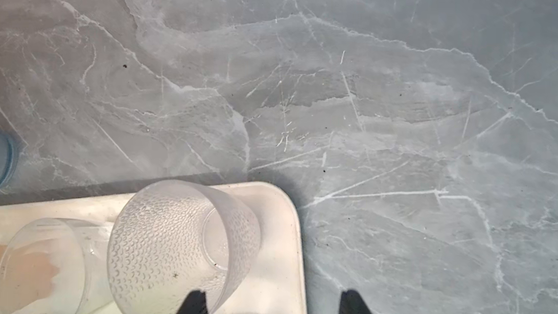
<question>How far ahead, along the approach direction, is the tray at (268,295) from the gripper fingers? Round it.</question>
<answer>0.12 m forward.</answer>
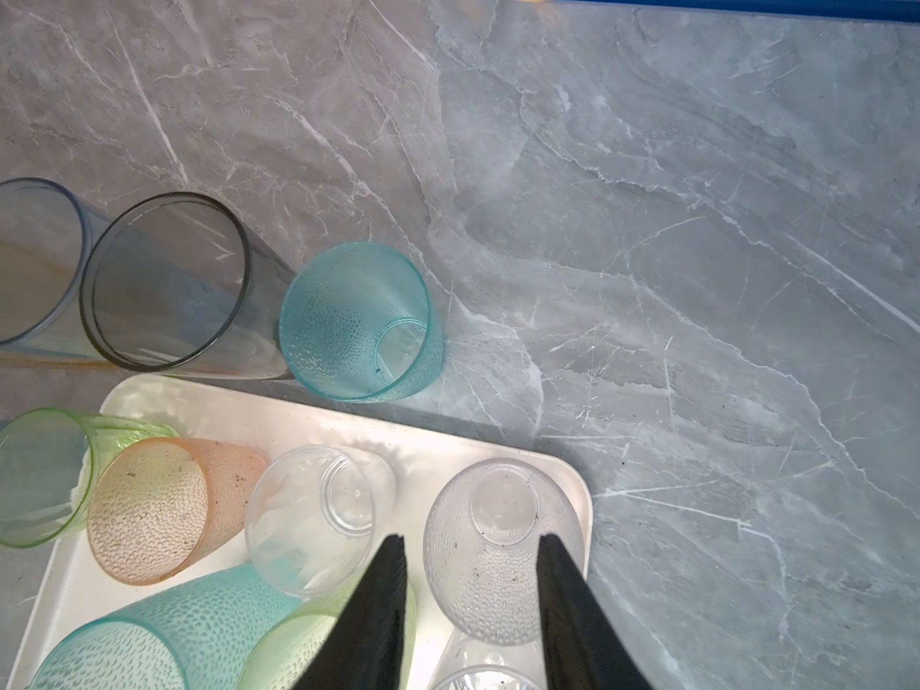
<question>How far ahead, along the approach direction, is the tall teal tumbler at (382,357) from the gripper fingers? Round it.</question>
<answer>0.21 m forward.</answer>
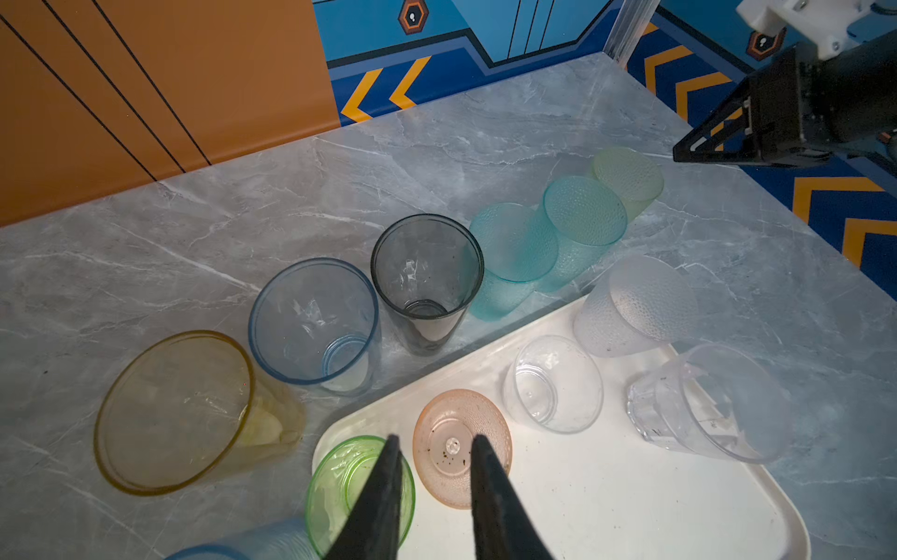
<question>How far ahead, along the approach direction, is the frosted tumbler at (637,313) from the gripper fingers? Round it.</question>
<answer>0.16 m forward.</answer>
